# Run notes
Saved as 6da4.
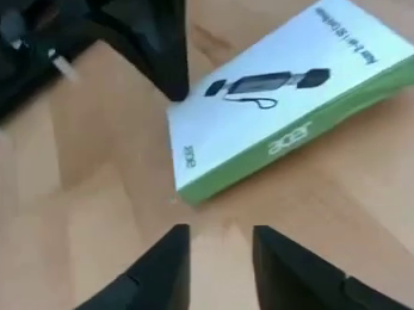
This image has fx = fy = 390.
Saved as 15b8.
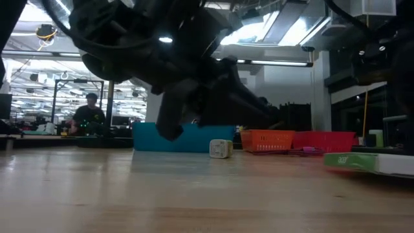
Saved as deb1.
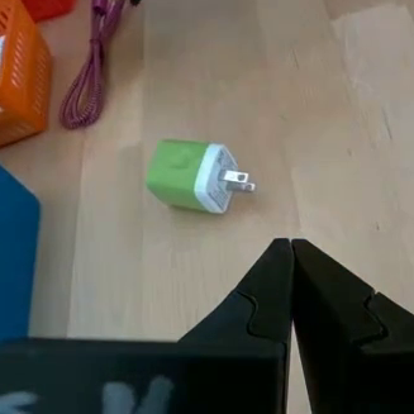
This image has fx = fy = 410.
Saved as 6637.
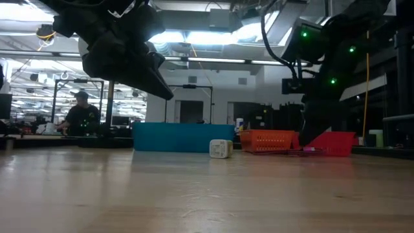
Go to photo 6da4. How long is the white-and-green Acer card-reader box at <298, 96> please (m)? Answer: 0.122 m
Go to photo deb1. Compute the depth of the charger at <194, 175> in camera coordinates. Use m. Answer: 0.213 m
